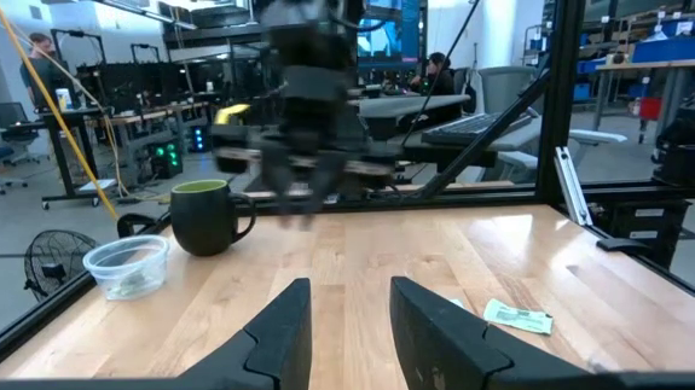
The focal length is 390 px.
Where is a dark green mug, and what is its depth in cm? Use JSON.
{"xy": [204, 217], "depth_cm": 57.7}
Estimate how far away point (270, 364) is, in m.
0.061
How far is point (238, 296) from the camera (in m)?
0.490
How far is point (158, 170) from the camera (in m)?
4.313
